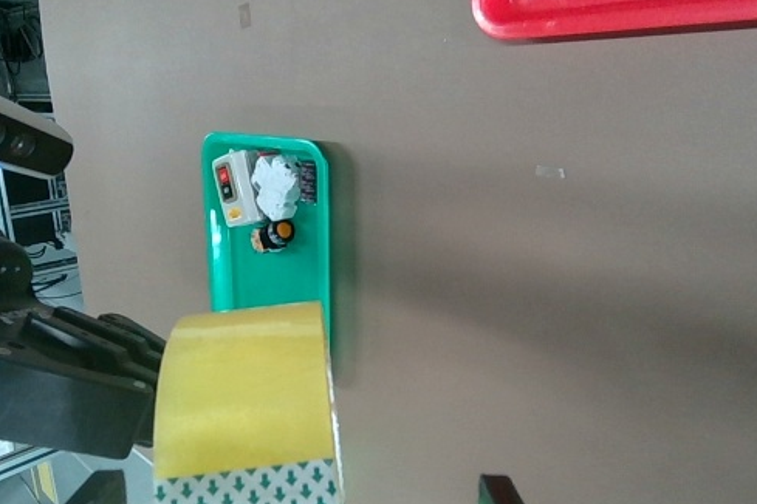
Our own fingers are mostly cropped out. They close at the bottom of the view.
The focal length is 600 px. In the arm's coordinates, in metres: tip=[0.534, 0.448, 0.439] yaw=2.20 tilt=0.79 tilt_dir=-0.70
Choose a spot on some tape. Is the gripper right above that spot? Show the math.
Tape: pixel (254, 467)
Spot straight below the gripper: (308, 487)
Error right in the picture ≈ -0.011 m
Error up in the picture ≈ 0.005 m
Picture right, in the arm's axes = (cos(yaw), sin(yaw)) = (cos(2.20), sin(2.20)) = (-0.589, 0.808)
Picture up, in the arm's axes = (-sin(yaw), cos(yaw)) = (-0.808, -0.589)
Move = error right · picture right + error up · picture up = -0.011 · (-0.589, 0.808) + 0.005 · (-0.808, -0.589) = (0.002, -0.012) m
Goal = tip + move = (0.534, 0.448) + (0.002, -0.012) = (0.536, 0.436) m
Distance to move = √(0.002² + (-0.012)²) = 0.012 m
Lined up (within 0.02 m)? 0.012 < 0.02, so yes
